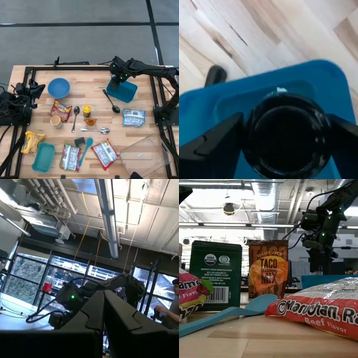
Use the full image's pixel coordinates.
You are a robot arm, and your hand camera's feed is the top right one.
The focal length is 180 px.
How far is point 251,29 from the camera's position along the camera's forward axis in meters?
0.190

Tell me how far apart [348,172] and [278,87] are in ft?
0.392

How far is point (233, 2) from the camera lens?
191 millimetres

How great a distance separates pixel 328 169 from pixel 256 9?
18.7cm

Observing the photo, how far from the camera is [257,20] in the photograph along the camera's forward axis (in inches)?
7.48

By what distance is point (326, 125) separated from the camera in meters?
0.084

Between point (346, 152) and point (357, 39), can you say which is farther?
point (357, 39)

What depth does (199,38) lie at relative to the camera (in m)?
0.193

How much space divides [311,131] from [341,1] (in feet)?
0.530

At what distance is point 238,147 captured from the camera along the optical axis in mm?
91

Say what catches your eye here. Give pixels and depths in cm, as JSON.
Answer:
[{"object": "blue tray", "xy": [194, 114], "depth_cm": 14.8}]

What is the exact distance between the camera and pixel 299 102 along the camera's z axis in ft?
0.271

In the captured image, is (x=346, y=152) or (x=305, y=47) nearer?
(x=346, y=152)

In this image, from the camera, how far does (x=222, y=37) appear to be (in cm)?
19.2

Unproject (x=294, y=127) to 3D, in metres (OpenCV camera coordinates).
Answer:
(0.012, 0.018, 0.083)

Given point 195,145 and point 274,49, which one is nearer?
point 195,145

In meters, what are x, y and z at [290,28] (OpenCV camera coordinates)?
(0.023, -0.064, 0.189)

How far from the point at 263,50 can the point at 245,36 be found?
25 millimetres
